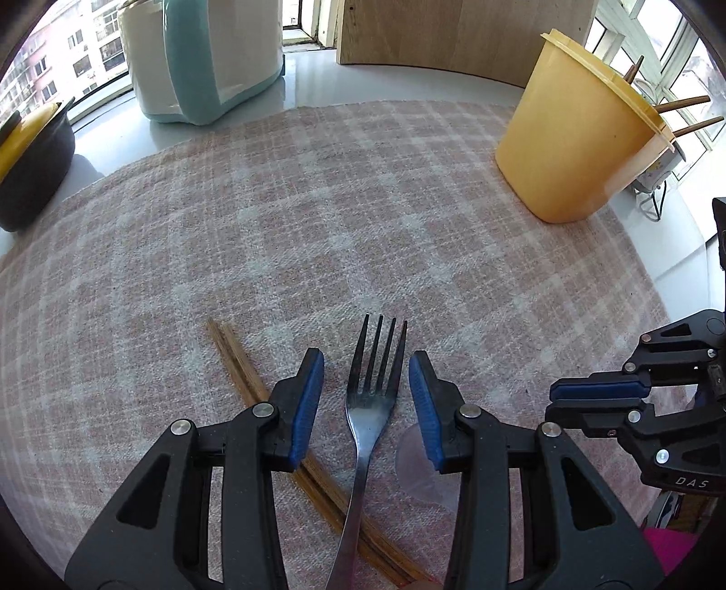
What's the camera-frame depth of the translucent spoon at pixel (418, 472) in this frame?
Roughly 113mm.
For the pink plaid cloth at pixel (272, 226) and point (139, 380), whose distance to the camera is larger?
The pink plaid cloth at pixel (272, 226).
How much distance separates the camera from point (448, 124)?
Roughly 236mm.
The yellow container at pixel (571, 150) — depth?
Roughly 136mm.
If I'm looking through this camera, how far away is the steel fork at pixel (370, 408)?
Roughly 123mm.
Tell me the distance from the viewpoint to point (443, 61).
Roughly 308mm.
